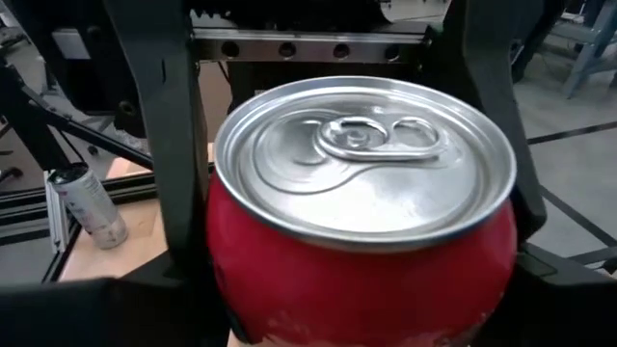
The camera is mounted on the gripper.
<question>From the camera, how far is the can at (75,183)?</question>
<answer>The depth is 0.476 m.</answer>
